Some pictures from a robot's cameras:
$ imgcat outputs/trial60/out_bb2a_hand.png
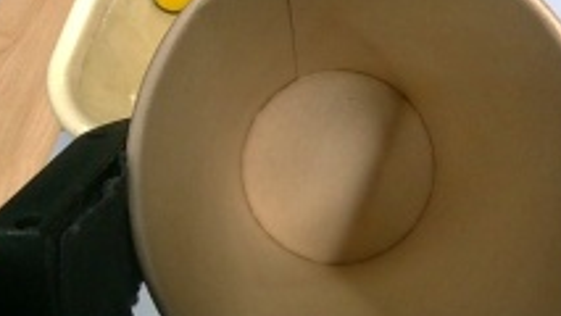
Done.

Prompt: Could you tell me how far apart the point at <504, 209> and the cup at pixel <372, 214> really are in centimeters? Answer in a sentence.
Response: The vector from the point at <504, 209> to the cup at pixel <372, 214> has a length of 5.1 cm.

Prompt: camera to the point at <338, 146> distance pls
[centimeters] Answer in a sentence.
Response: The point at <338, 146> sits 15.6 cm from the camera.

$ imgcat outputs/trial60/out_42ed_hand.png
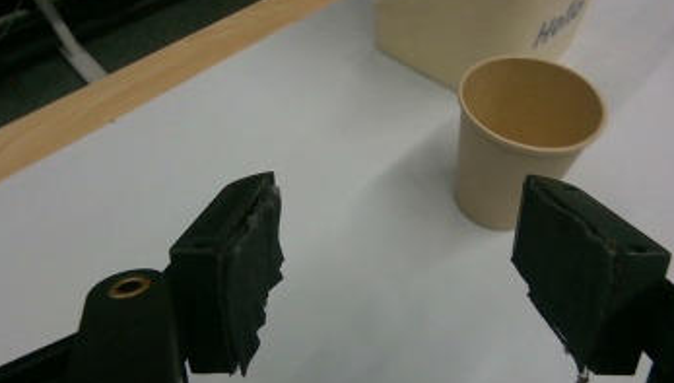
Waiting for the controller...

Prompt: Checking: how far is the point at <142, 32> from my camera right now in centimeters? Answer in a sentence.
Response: In camera coordinates, the point at <142, 32> has a depth of 173.6 cm.

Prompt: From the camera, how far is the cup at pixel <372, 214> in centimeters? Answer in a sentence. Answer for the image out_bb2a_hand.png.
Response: The cup at pixel <372, 214> is at a depth of 15.6 cm.

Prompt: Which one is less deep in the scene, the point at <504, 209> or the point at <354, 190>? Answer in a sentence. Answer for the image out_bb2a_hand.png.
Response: For the point at <504, 209> versus the point at <354, 190>, closer to the camera is the point at <504, 209>.

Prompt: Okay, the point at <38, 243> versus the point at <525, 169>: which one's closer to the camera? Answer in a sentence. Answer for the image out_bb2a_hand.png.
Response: Looking at the point at <38, 243> and the point at <525, 169>, the camera sits closer to the point at <38, 243>.

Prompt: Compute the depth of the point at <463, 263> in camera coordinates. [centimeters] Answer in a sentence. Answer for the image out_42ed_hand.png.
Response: The camera is separated from the point at <463, 263> by 24.4 cm.

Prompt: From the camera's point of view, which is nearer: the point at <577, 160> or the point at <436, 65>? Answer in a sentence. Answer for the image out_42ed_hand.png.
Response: The nearer to the camera, of the point at <577, 160> and the point at <436, 65>, is the point at <577, 160>.

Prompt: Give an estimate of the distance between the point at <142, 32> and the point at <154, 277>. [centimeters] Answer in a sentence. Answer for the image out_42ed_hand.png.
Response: In the real scene, the point at <142, 32> and the point at <154, 277> are separated by 194.1 cm, point to point.

